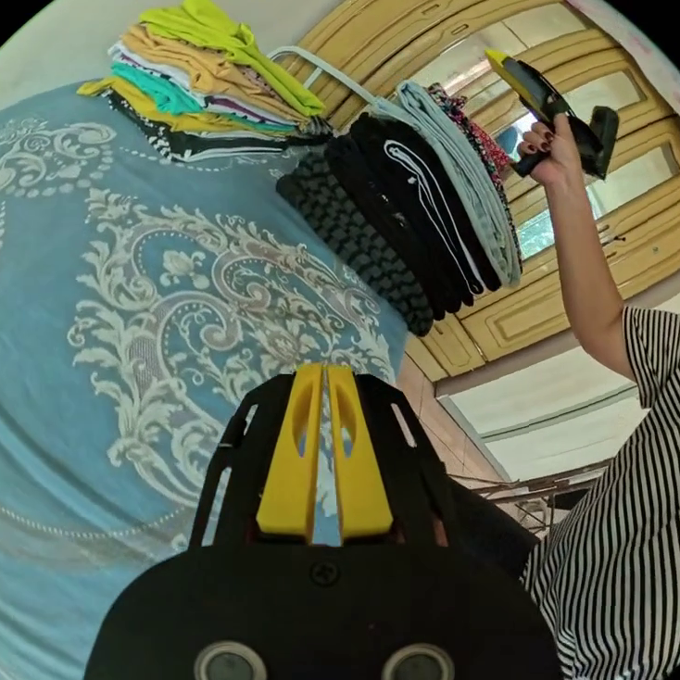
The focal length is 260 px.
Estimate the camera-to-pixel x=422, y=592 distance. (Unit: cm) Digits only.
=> 3.6
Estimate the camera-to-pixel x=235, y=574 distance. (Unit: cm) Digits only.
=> 3.8
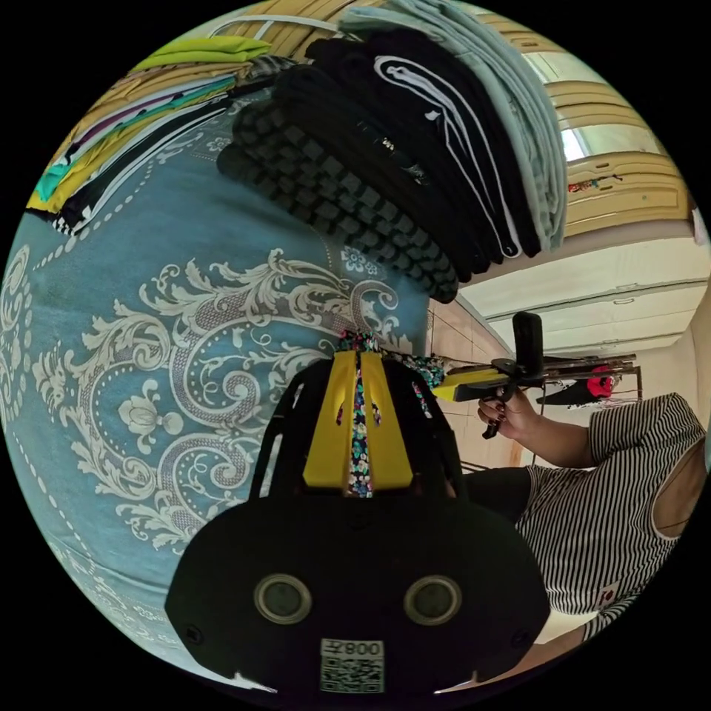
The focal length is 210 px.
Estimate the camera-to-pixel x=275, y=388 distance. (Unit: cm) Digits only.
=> 26.1
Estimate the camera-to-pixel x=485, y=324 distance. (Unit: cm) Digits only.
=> 249.5
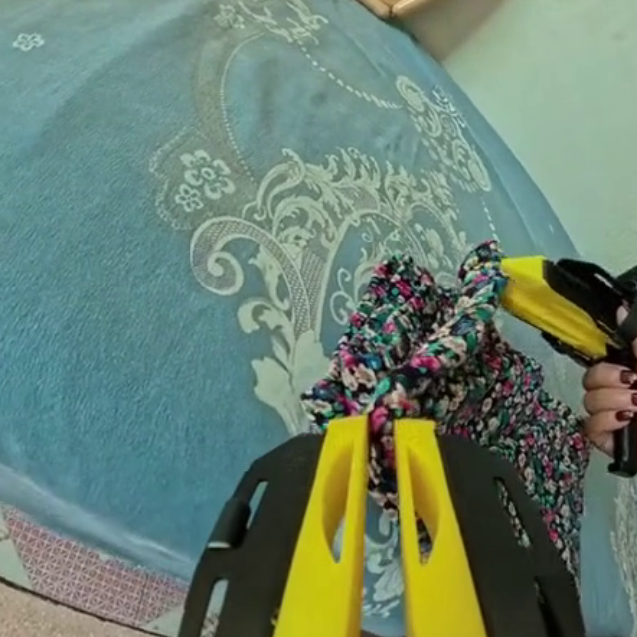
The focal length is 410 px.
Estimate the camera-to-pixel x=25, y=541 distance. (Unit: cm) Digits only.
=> 70.5
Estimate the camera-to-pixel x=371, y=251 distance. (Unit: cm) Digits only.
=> 52.0
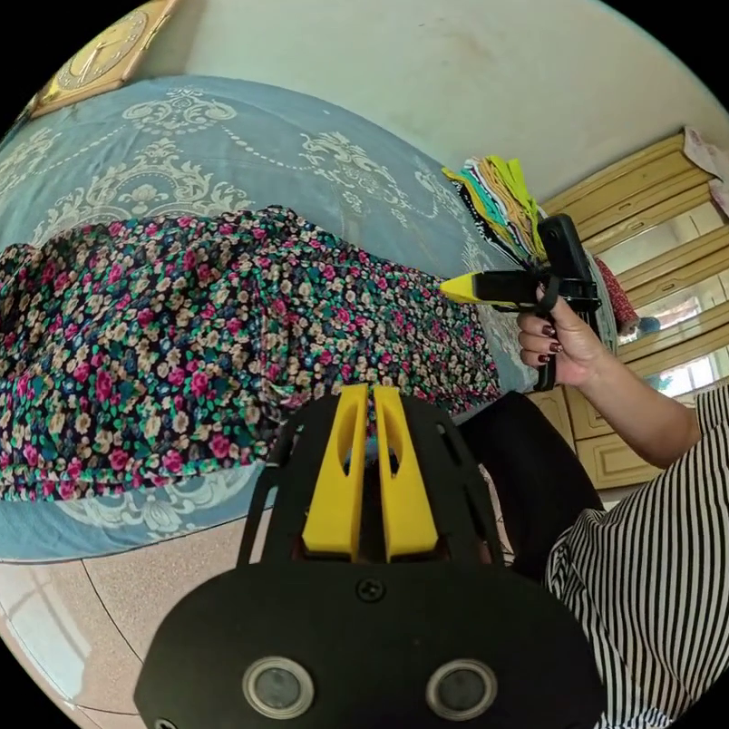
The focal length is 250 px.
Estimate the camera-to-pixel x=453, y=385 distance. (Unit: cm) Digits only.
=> 50.0
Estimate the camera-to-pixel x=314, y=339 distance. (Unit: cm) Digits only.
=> 36.2
